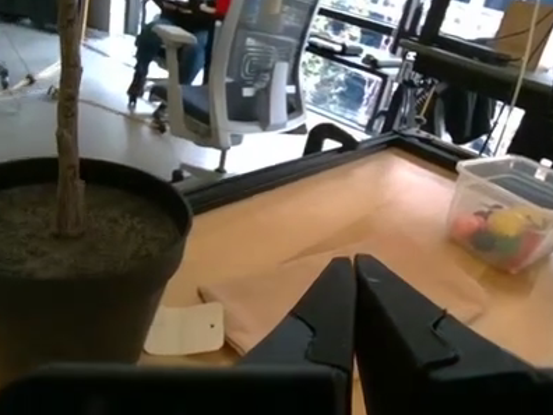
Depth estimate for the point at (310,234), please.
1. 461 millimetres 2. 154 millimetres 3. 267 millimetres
1
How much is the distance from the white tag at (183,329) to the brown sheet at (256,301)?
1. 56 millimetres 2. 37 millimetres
1
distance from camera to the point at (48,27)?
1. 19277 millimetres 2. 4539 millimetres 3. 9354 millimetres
2
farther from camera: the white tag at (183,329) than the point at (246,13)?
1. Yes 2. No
2
